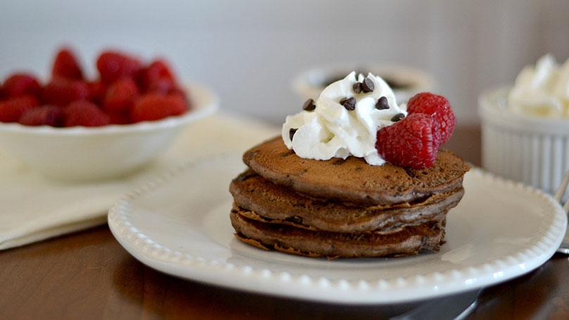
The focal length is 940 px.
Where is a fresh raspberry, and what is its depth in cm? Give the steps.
Location: (409, 142)
Opposite edges: (375, 146), (439, 138)
Apparent size = √((439 - 375)² + (146 - 138)²) = 64 px
Real size ≈ 2.6 cm
Distance from the camera = focal length · real size / apparent size = 940 · 2.6 / 64 = 38.2 cm
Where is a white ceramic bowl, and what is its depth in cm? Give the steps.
Location: (386, 72)
Opposite edges: (294, 79), (433, 79)
Apparent size = 433 - 294 = 139 px
Real size ≈ 9.2 cm
Distance from the camera = focal length · real size / apparent size = 940 · 9.2 / 139 = 62.2 cm
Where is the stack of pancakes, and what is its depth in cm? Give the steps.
Location: (341, 204)
Opposite edges: (234, 200), (455, 204)
Apparent size = √((455 - 234)² + (204 - 200)²) = 221 px
Real size ≈ 8.9 cm
Distance from the camera = focal length · real size / apparent size = 940 · 8.9 / 221 = 37.9 cm
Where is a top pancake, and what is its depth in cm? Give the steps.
Location: (355, 176)
Opposite edges: (243, 159), (460, 185)
Apparent size = √((460 - 243)² + (185 - 159)²) = 219 px
Real size ≈ 8.9 cm
Distance from the camera = focal length · real size / apparent size = 940 · 8.9 / 219 = 38.2 cm
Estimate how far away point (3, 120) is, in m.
0.48
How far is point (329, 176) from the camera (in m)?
0.38
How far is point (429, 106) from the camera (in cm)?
40.6
